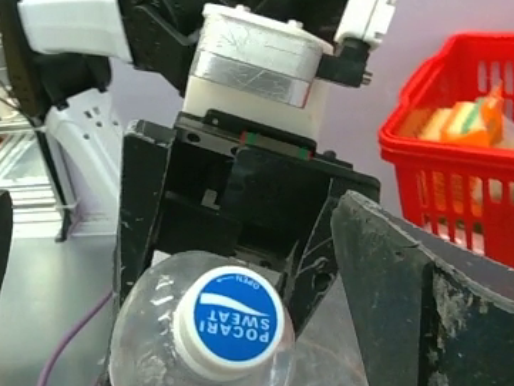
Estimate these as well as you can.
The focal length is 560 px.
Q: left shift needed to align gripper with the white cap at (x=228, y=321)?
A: Nope
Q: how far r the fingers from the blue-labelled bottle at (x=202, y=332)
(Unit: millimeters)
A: Approx. 38 mm
